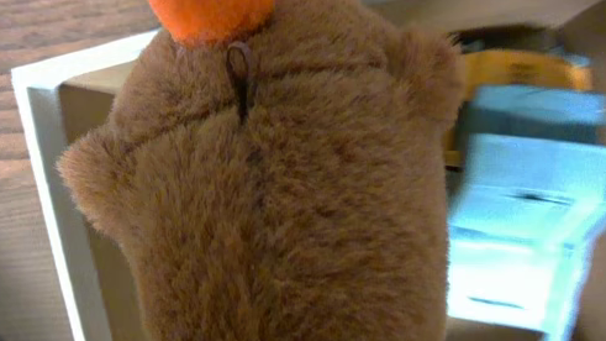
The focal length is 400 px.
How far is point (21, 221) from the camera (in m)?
0.24
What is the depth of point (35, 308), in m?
0.24
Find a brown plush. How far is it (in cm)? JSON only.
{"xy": [269, 208], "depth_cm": 6.5}
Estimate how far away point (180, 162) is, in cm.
6.7
